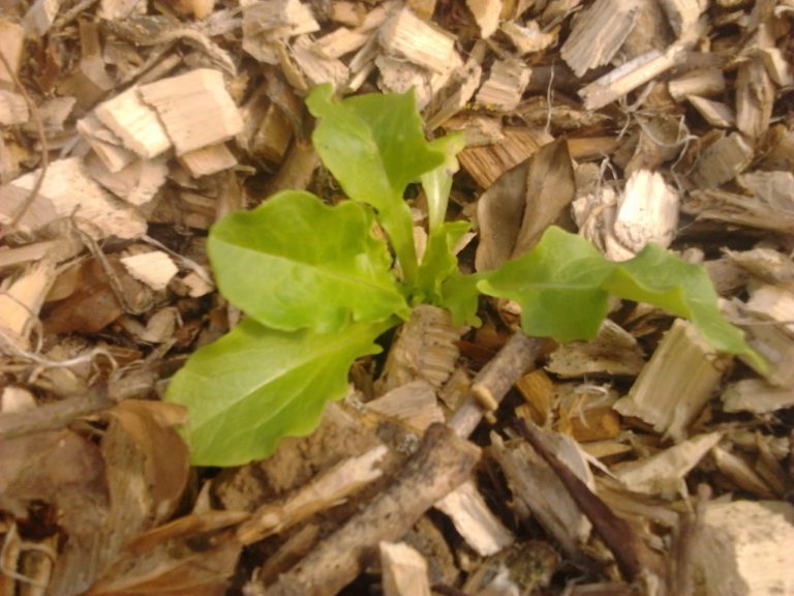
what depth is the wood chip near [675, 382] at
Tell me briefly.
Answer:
Looks like 348 millimeters.
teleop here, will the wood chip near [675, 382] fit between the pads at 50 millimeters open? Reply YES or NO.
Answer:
YES.
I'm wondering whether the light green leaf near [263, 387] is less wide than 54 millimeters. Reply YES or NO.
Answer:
YES.
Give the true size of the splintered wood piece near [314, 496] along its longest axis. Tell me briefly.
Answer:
Around 47 millimeters long.
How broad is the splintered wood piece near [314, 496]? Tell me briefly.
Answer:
The splintered wood piece near [314, 496]: about 9 millimeters.
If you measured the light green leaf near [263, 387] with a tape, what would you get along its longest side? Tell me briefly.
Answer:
Roughly 68 millimeters at its longest.
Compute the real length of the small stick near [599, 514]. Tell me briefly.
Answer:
57 millimeters.
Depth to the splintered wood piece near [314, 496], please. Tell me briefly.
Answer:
About 309 millimeters from the camera.
